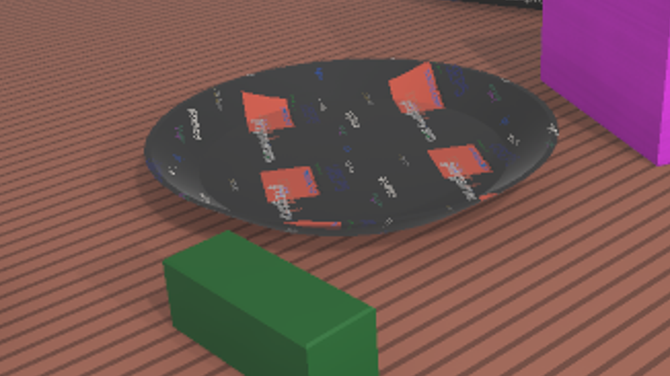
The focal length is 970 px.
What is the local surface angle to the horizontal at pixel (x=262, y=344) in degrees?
90 deg
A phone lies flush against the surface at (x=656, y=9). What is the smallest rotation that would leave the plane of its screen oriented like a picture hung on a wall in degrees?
0 deg
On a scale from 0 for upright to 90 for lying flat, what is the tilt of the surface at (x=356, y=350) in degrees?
0 deg
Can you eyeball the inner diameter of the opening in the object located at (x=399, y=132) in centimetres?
15cm
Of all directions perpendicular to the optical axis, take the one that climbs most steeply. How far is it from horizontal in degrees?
63 deg
